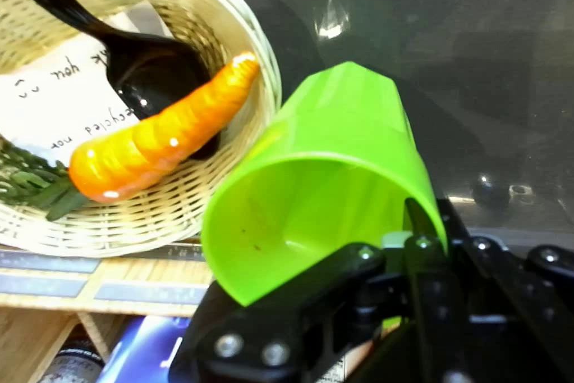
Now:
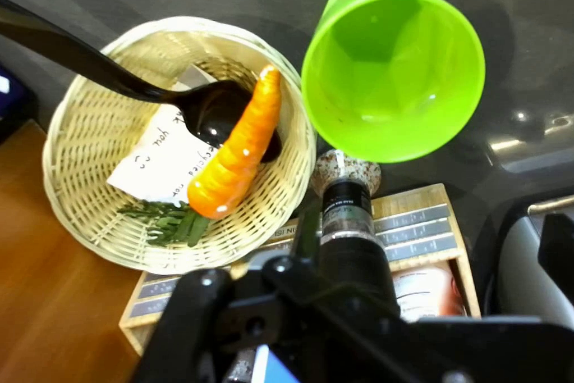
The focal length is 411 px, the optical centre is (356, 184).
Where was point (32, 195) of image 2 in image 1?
out of view
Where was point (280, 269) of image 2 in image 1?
on the gripper
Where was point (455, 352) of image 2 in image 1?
on the gripper
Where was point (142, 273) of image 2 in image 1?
out of view
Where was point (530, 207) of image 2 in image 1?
hidden
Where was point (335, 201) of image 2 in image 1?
hidden
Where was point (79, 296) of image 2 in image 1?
out of view
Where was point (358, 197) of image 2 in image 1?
hidden
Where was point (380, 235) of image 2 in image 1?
hidden
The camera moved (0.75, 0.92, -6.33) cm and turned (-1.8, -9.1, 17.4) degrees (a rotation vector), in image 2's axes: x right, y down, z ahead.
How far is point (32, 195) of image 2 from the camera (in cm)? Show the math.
Same point in image 1: out of view, so can't triangulate
Depth ≈ 30.3 cm
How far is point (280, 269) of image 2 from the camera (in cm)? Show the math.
Same point in image 1: it moves with the camera, so can't triangulate
Depth ≈ 11.3 cm
